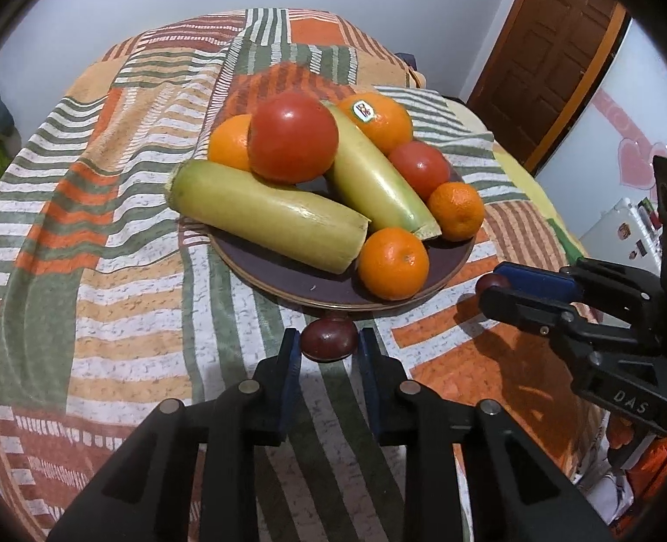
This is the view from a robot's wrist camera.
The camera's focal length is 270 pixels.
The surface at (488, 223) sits 0.195 m from the camera.
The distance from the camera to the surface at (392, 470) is 0.094 m.
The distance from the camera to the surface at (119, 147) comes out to 0.183 m.
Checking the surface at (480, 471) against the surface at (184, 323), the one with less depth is the surface at (480, 471).
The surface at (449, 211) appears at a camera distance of 0.141 m.
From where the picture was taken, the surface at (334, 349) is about 0.119 m away.
